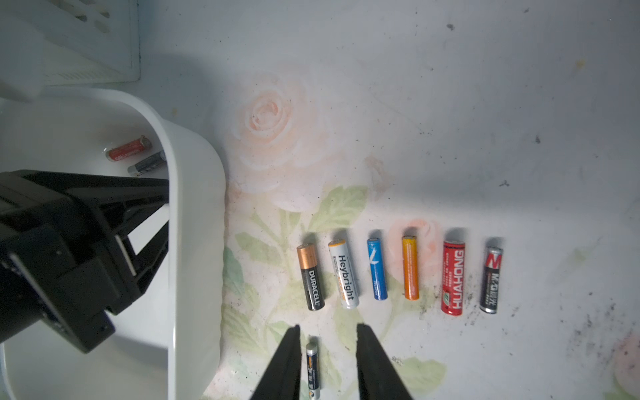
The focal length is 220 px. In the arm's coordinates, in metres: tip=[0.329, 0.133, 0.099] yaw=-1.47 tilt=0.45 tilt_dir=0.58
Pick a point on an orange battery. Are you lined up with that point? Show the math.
Orange battery: pixel (410, 246)
Going straight down, the gripper lands at: (344, 271)
Gap right in the image ≈ 0.046 m
Gap up in the image ≈ 0.019 m
Image right, in the arm's axes = (cos(yaw), sin(yaw)) = (cos(-1.47), sin(-1.47)) = (0.101, -0.995)
Image up, in the arm's axes = (-sin(yaw), cos(yaw)) = (0.995, 0.101)
Move = gap right * image right + gap up * image up = 0.046 * (0.101, -0.995) + 0.019 * (0.995, 0.101) = (0.024, -0.044) m
Goal = tip + move = (0.329, 0.133) + (0.024, -0.044) = (0.353, 0.089) m
Distance to move = sqrt(0.024^2 + (-0.044)^2) = 0.050 m
Lined up (within 0.02 m)? 0.050 >= 0.02, so no
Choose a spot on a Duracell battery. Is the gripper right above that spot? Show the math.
Duracell battery: pixel (307, 259)
Going straight down, the gripper lands at: (344, 271)
Gap right in the image ≈ -0.028 m
Gap up in the image ≈ 0.007 m
Image right, in the arm's axes = (cos(yaw), sin(yaw)) = (cos(-1.47), sin(-1.47)) = (0.101, -0.995)
Image up, in the arm's axes = (-sin(yaw), cos(yaw)) = (0.995, 0.101)
Move = gap right * image right + gap up * image up = -0.028 * (0.101, -0.995) + 0.007 * (0.995, 0.101) = (0.004, 0.029) m
Goal = tip + move = (0.329, 0.133) + (0.004, 0.029) = (0.333, 0.162) m
Distance to move = sqrt(0.004^2 + 0.029^2) = 0.029 m
Lined up (within 0.02 m)? 0.029 >= 0.02, so no
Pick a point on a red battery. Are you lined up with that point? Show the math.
Red battery: pixel (136, 146)
Going straight down, the gripper lands at: (344, 271)
Gap right in the image ≈ -0.186 m
Gap up in the image ≈ 0.091 m
Image right, in the arm's axes = (cos(yaw), sin(yaw)) = (cos(-1.47), sin(-1.47)) = (0.101, -0.995)
Image up, in the arm's axes = (-sin(yaw), cos(yaw)) = (0.995, 0.101)
Move = gap right * image right + gap up * image up = -0.186 * (0.101, -0.995) + 0.091 * (0.995, 0.101) = (0.072, 0.194) m
Goal = tip + move = (0.329, 0.133) + (0.072, 0.194) = (0.401, 0.327) m
Distance to move = sqrt(0.072^2 + 0.194^2) = 0.207 m
Lined up (within 0.02 m)? 0.207 >= 0.02, so no
